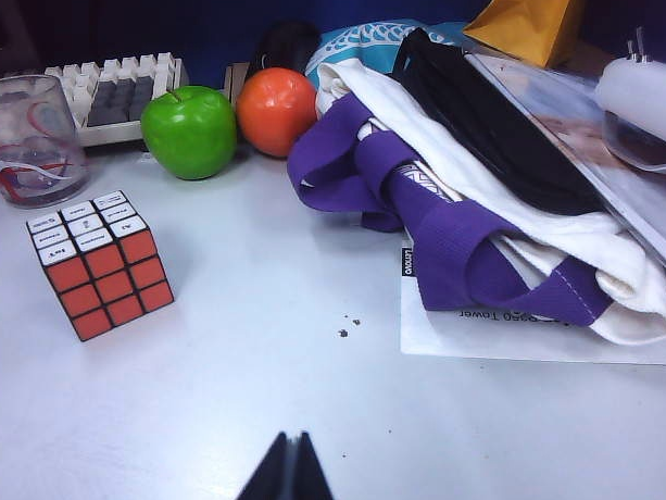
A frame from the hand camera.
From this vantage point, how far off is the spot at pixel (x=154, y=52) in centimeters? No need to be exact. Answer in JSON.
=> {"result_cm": 58}
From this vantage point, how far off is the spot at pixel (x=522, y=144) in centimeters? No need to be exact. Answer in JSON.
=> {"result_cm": 33}
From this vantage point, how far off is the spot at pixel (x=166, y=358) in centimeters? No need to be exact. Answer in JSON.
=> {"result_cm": 28}
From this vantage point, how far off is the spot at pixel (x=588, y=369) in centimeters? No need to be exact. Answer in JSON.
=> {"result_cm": 26}
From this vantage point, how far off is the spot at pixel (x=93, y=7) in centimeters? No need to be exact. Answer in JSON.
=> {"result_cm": 54}
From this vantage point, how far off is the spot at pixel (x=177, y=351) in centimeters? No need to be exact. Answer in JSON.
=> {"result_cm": 28}
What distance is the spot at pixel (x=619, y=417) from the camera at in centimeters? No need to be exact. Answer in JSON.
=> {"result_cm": 23}
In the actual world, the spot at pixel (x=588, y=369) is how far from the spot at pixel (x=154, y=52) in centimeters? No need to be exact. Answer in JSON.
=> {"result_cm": 55}
